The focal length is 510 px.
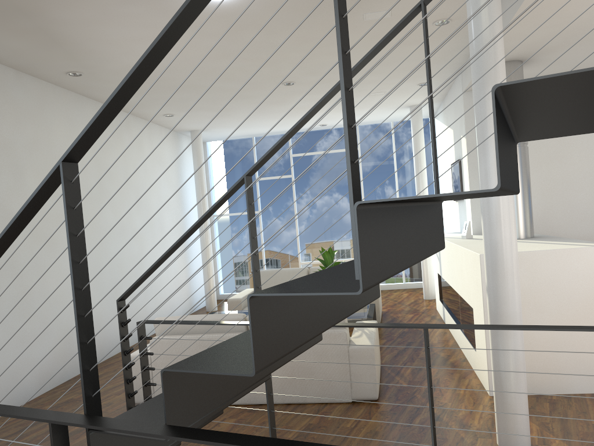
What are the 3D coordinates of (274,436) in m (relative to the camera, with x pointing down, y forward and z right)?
(0.86, 2.23, -0.10)

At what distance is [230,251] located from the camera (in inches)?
310

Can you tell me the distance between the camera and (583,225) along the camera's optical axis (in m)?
4.52

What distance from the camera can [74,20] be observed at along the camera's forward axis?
9.89 ft

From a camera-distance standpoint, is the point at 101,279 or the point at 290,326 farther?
the point at 101,279

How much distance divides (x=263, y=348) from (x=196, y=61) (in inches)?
131

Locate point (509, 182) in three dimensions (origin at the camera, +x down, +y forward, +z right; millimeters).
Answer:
(-114, 1075, 443)

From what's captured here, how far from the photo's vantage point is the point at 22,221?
136 cm

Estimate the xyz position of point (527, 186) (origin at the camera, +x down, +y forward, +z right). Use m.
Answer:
(-0.38, 3.94, 1.77)

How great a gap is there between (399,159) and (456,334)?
12.0ft

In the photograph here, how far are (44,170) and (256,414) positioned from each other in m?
2.54

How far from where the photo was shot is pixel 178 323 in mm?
2254

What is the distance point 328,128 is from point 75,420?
21.8 feet

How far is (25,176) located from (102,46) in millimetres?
1147

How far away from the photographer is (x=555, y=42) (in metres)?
3.53

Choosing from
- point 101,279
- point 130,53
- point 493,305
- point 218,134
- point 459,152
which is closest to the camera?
point 493,305

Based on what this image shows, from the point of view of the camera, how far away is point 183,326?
11.0 ft

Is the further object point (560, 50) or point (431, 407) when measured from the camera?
point (560, 50)

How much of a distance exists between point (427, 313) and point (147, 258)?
3.12 m

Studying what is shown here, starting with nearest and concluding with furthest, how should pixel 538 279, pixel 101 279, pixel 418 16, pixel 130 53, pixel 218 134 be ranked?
pixel 538 279 < pixel 418 16 < pixel 130 53 < pixel 101 279 < pixel 218 134

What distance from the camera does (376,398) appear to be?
3.09 m

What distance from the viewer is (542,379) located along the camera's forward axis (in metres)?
3.00

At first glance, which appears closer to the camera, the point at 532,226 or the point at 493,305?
the point at 493,305
